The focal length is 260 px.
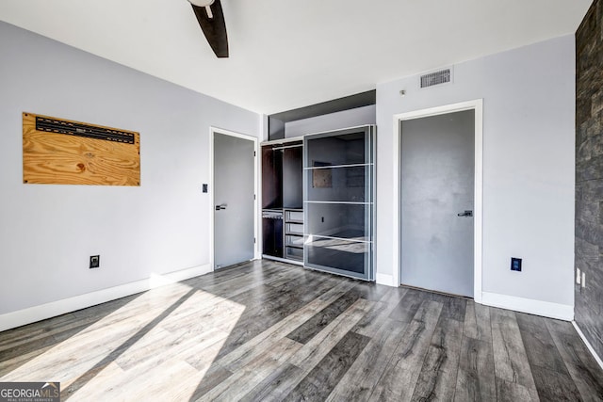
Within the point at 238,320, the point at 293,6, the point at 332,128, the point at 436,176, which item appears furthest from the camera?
the point at 332,128

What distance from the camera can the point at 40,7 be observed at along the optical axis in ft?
6.72

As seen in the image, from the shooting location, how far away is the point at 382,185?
135 inches

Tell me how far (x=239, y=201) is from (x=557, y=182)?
395 centimetres

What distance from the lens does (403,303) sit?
9.26 ft

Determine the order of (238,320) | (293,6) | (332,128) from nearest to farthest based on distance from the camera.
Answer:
(293,6) < (238,320) < (332,128)

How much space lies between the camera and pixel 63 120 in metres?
2.56

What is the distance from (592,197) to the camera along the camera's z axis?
2.00 m

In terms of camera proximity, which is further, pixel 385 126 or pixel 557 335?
pixel 385 126

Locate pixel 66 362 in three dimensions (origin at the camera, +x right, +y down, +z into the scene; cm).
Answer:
(-163, 112, 183)

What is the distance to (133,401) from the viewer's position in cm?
148

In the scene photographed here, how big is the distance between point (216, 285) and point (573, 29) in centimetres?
449

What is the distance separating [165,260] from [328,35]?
320 centimetres

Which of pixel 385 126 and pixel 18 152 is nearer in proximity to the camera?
pixel 18 152

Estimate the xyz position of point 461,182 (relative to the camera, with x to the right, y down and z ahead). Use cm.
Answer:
(179, -21, 296)

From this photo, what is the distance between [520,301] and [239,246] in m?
3.71

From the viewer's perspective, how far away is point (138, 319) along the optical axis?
247 cm

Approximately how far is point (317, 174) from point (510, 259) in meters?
2.46

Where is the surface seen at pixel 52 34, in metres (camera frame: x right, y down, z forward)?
(-2.27, -1.52, 2.41)

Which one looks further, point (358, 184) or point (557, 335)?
point (358, 184)

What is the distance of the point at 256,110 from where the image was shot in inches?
182

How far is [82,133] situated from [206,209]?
66.5 inches

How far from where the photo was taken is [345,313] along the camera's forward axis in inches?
102
